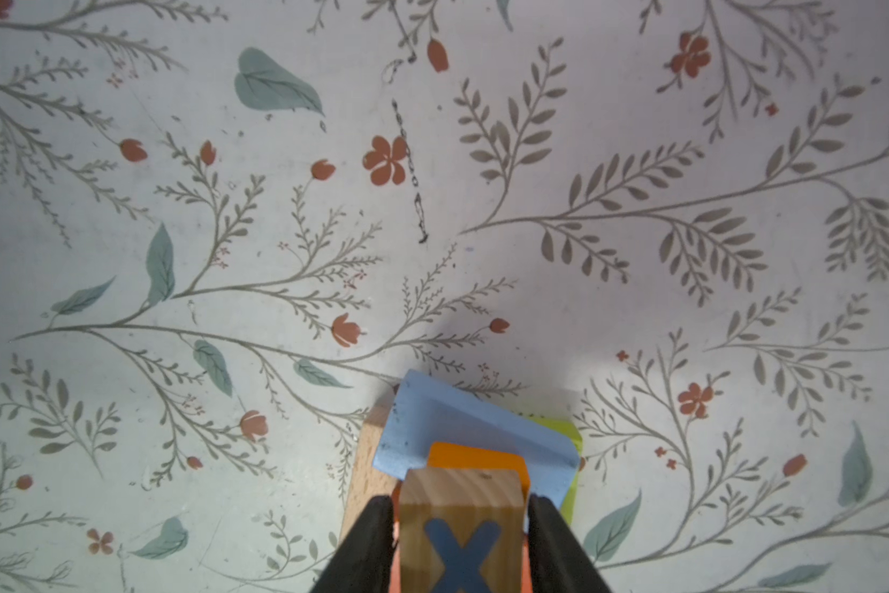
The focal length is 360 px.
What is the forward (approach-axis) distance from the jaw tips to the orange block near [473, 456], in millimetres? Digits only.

17

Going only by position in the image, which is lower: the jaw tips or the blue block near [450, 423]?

the jaw tips

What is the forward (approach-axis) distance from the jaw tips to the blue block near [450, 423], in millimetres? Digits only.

23

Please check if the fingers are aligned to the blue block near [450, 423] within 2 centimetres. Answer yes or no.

yes

